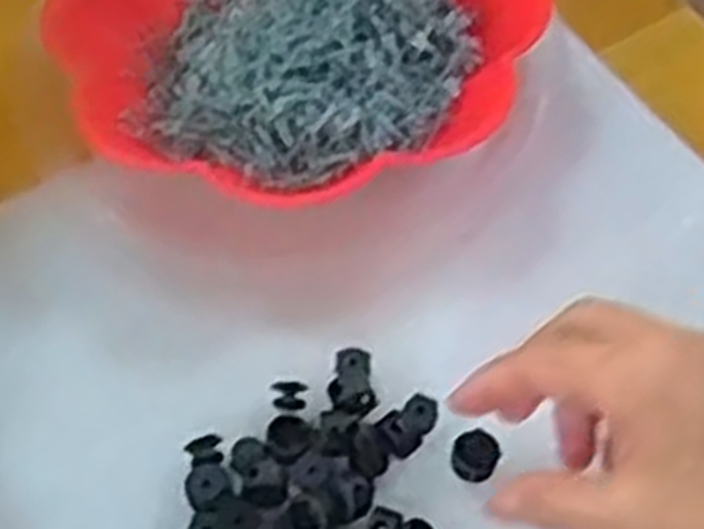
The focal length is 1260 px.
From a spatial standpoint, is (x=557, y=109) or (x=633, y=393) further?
(x=557, y=109)

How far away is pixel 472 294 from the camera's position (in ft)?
1.726

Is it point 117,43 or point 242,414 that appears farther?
point 117,43

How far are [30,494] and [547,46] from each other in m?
0.306

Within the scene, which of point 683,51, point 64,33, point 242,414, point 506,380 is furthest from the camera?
point 683,51

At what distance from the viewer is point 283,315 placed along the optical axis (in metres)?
0.520

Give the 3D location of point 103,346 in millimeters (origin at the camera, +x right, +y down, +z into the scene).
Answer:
(-102, 34, 515)

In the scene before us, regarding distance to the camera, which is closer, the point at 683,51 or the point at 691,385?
the point at 691,385

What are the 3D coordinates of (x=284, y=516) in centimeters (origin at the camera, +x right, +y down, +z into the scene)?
(-2.5, 9.4, 46.6)

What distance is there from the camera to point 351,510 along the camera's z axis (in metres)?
0.465

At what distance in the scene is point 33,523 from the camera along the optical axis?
1.552 feet

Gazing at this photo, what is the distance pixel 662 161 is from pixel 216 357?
0.701 feet

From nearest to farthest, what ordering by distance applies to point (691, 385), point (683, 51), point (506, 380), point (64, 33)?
point (691, 385)
point (506, 380)
point (64, 33)
point (683, 51)

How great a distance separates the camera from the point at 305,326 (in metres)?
0.516

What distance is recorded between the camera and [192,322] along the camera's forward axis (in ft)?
1.705

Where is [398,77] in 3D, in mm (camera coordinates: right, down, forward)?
(20, -80, 547)

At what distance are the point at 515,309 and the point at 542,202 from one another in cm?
5.3

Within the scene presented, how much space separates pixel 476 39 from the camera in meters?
0.563

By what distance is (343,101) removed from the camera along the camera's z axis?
0.540 m

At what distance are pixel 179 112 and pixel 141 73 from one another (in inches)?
1.88

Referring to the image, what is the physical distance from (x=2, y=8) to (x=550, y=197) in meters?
0.320

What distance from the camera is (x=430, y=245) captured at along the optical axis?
1.760 ft

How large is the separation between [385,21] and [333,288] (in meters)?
0.119
